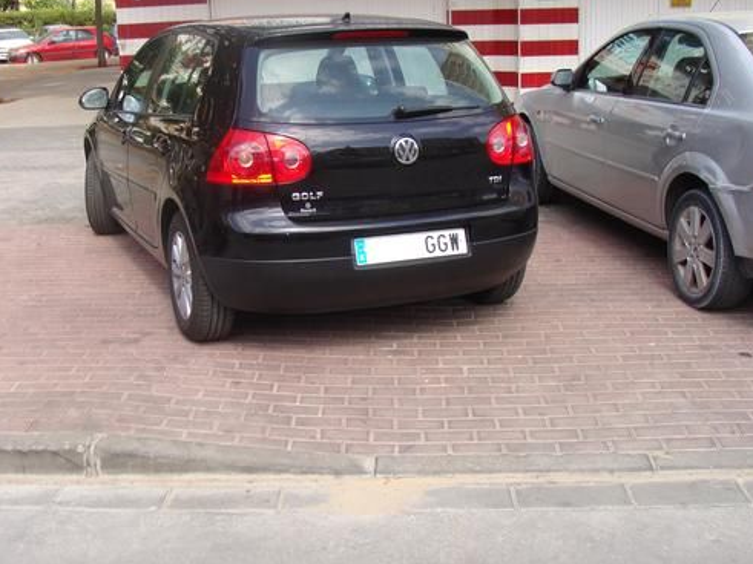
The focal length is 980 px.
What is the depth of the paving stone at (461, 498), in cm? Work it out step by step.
Endpoints: (424, 497), (511, 497)
Actual span ~ 33.4 cm
Span in pixels = 511 - 424 = 87 px
Depth = focal length * actual span / span in pixels = 980 * 33.4 / 87 = 376.2 cm
